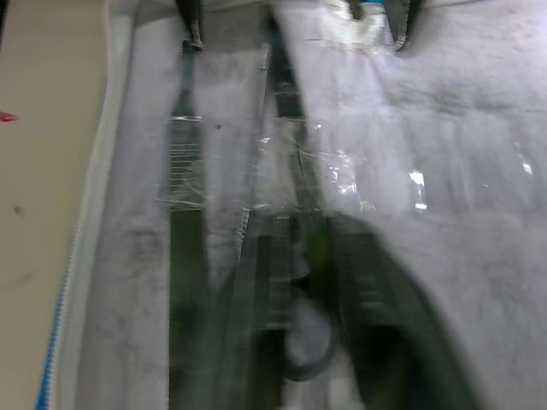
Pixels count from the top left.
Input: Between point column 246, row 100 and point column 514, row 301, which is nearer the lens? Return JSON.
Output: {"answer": "point column 514, row 301"}
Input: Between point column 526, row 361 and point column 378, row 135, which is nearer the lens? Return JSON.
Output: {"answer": "point column 526, row 361"}
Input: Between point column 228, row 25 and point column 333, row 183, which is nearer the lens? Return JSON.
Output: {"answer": "point column 333, row 183"}
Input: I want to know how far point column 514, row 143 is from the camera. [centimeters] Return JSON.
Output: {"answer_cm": 11.0}
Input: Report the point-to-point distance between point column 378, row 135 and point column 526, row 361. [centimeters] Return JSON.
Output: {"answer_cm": 7.6}
